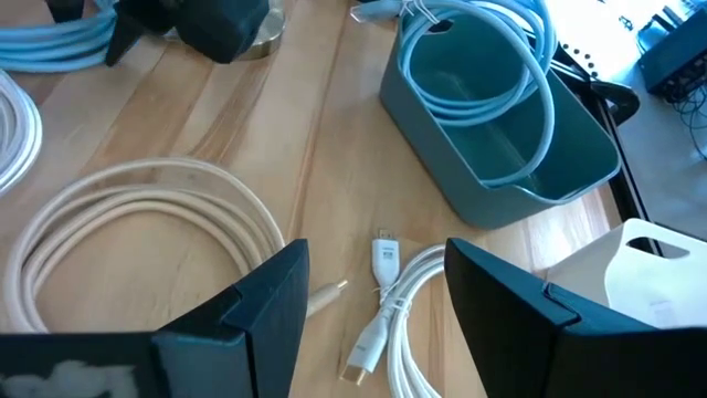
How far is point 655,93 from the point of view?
251.1 centimetres

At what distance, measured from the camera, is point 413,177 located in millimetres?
320

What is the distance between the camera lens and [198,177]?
0.829ft

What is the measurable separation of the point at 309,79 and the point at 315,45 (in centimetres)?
4.7

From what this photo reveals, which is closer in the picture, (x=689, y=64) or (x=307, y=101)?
(x=307, y=101)

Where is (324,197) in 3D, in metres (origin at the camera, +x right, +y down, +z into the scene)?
(-0.021, -0.001, 0.279)

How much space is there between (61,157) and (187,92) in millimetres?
96

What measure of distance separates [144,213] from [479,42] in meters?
0.345

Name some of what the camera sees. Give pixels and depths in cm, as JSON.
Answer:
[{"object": "beige coil", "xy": [133, 221], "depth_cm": 22.5}]

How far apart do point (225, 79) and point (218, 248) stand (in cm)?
14.8

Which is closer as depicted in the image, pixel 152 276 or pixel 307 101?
pixel 152 276

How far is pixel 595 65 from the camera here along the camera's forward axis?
504 millimetres

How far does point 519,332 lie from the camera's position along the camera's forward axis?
0.070 m

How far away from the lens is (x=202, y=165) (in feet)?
0.816

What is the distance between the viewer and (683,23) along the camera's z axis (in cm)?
242.6

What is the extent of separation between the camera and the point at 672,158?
2.174 m

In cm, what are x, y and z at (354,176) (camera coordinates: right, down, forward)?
(0.2, -1.8, 29.8)

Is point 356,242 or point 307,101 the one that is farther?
point 307,101
